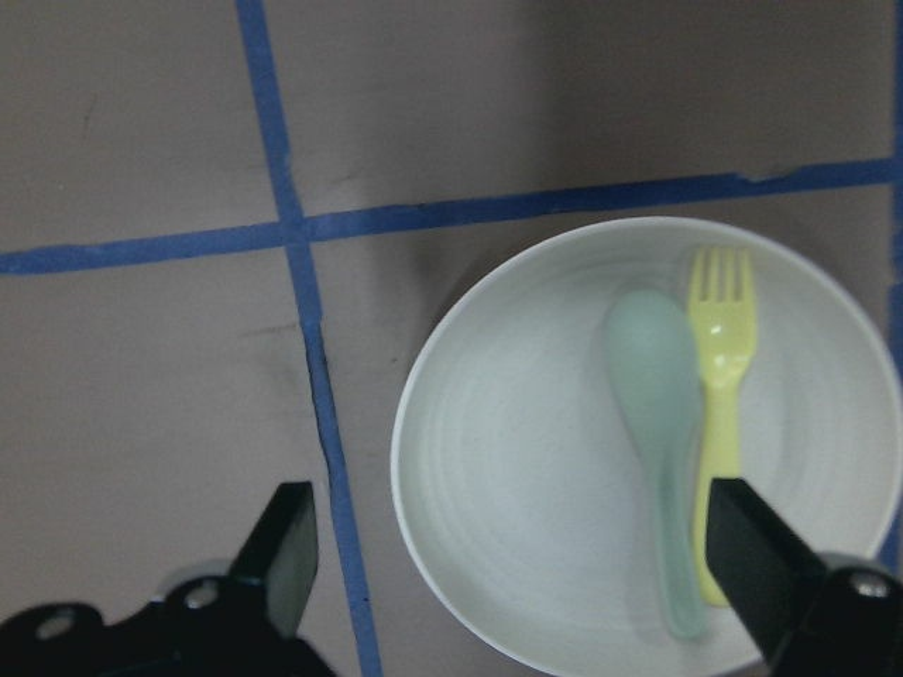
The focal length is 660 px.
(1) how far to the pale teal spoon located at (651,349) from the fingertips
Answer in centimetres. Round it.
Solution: Roughly 13 centimetres.
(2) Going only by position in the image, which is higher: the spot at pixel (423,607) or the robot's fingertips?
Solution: In the image, the robot's fingertips appear higher than the spot at pixel (423,607).
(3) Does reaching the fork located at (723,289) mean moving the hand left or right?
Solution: Right, judging by the image.
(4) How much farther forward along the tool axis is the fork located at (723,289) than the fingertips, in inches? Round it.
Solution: 4 inches ahead.
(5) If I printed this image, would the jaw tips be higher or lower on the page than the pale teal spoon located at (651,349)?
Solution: The jaw tips are lower in the image.
